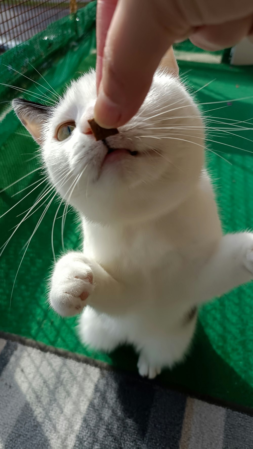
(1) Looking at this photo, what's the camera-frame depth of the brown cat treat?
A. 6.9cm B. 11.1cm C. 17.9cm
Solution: C
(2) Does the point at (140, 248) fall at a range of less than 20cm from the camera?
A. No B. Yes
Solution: A
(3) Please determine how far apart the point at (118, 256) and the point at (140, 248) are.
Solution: 1.9cm
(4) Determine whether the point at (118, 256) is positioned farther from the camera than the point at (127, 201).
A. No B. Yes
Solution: B
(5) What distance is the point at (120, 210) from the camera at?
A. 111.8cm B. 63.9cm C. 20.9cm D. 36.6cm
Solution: C
